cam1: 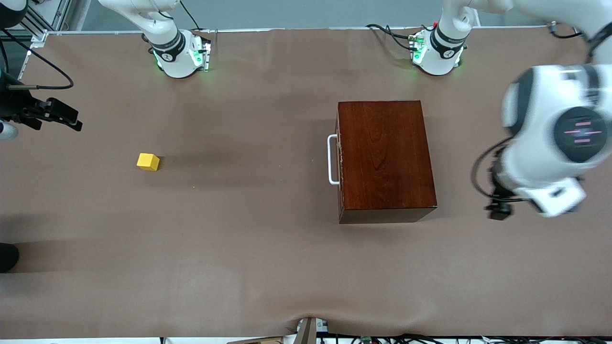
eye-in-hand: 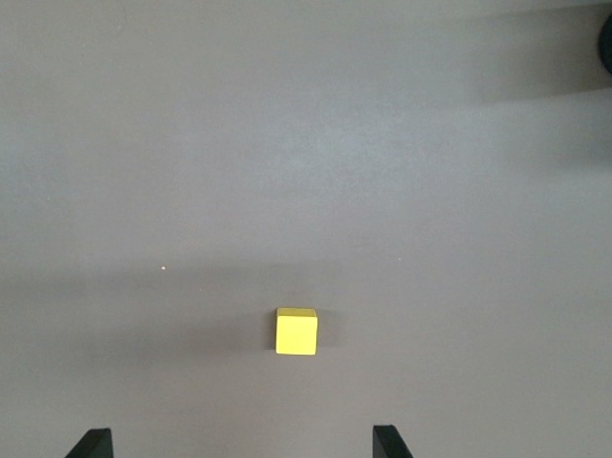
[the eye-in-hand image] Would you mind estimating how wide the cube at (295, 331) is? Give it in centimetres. 5.1
